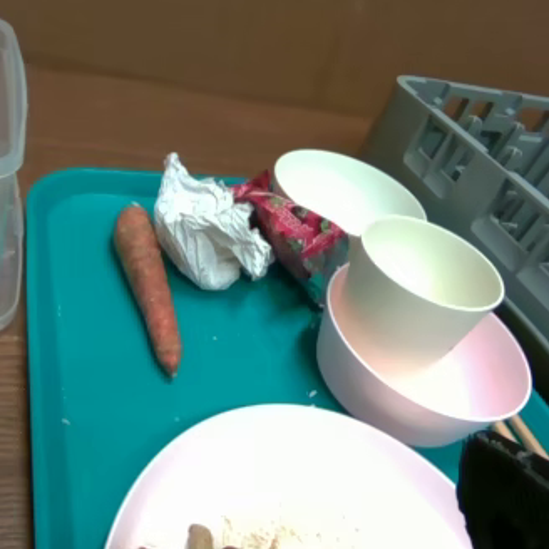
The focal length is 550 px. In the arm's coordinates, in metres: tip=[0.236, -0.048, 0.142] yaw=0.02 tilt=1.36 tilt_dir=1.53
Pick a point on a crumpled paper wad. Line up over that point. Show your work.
Crumpled paper wad: pixel (210, 223)
Where the gripper would land: below the image
Gap right in the image ~ 0.031 m
Gap up in the image ~ 0.215 m
Image right, in the arm's axes = (cos(yaw), sin(yaw)) = (cos(0.02), sin(0.02)) = (1.000, 0.020)
Image up, in the arm's axes = (-sin(yaw), cos(yaw)) = (-0.020, 1.000)
Move = gap right * image right + gap up * image up = 0.031 * (1.000, 0.020) + 0.215 * (-0.020, 1.000) = (0.027, 0.216) m
Goal = tip + move = (0.236, -0.048) + (0.027, 0.216) = (0.263, 0.168) m
Distance to move = sqrt(0.027**2 + 0.216**2) = 0.218 m
Lined up before moving (within 0.02 m)? 0.218 >= 0.02, so no
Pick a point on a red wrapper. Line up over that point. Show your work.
Red wrapper: pixel (288, 223)
Where the gripper would land: below the image
Gap right in the image ~ 0.084 m
Gap up in the image ~ 0.234 m
Image right, in the arm's axes = (cos(yaw), sin(yaw)) = (cos(0.02), sin(0.02)) = (1.000, 0.020)
Image up, in the arm's axes = (-sin(yaw), cos(yaw)) = (-0.020, 1.000)
Move = gap right * image right + gap up * image up = 0.084 * (1.000, 0.020) + 0.234 * (-0.020, 1.000) = (0.079, 0.236) m
Goal = tip + move = (0.236, -0.048) + (0.079, 0.236) = (0.315, 0.188) m
Distance to move = sqrt(0.079**2 + 0.236**2) = 0.249 m
Lined up before moving (within 0.02 m)? 0.249 >= 0.02, so no
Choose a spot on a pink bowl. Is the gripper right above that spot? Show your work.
Pink bowl: pixel (427, 382)
Where the gripper would land: below the image
Gap right in the image ~ 0.171 m
Gap up in the image ~ 0.149 m
Image right, in the arm's axes = (cos(yaw), sin(yaw)) = (cos(0.02), sin(0.02)) = (1.000, 0.020)
Image up, in the arm's axes = (-sin(yaw), cos(yaw)) = (-0.020, 1.000)
Move = gap right * image right + gap up * image up = 0.171 * (1.000, 0.020) + 0.149 * (-0.020, 1.000) = (0.168, 0.152) m
Goal = tip + move = (0.236, -0.048) + (0.168, 0.152) = (0.404, 0.104) m
Distance to move = sqrt(0.168**2 + 0.152**2) = 0.227 m
Lined up (within 0.02 m)? 0.227 >= 0.02, so no
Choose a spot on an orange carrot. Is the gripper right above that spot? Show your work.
Orange carrot: pixel (148, 285)
Where the gripper would land: below the image
Gap right in the image ~ 0.002 m
Gap up in the image ~ 0.187 m
Image right, in the arm's axes = (cos(yaw), sin(yaw)) = (cos(0.02), sin(0.02)) = (1.000, 0.020)
Image up, in the arm's axes = (-sin(yaw), cos(yaw)) = (-0.020, 1.000)
Move = gap right * image right + gap up * image up = 0.002 * (1.000, 0.020) + 0.187 * (-0.020, 1.000) = (-0.002, 0.187) m
Goal = tip + move = (0.236, -0.048) + (-0.002, 0.187) = (0.234, 0.139) m
Distance to move = sqrt((-0.002)**2 + 0.187**2) = 0.187 m
Lined up (within 0.02 m)? 0.187 >= 0.02, so no
